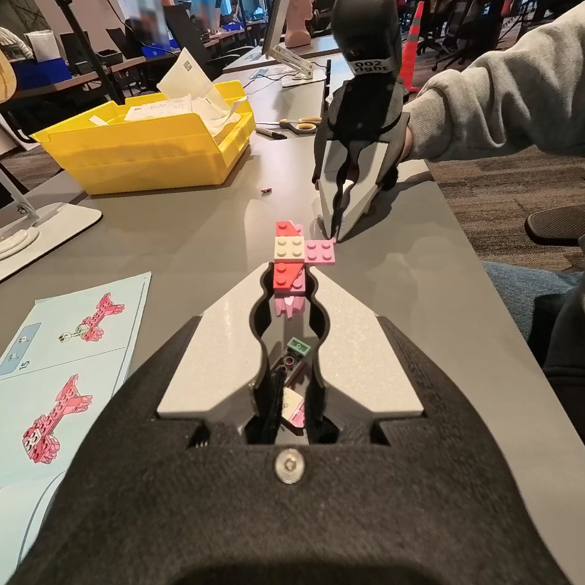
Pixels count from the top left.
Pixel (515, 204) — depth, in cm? approx. 137.0 cm
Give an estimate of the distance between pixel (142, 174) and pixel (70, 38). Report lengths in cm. approx. 256.5 cm
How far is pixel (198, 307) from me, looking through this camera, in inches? approx. 9.4 in
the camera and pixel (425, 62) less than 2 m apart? no
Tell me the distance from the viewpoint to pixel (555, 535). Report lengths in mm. approx. 114 mm
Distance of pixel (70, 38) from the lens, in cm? approx. 184.4 cm
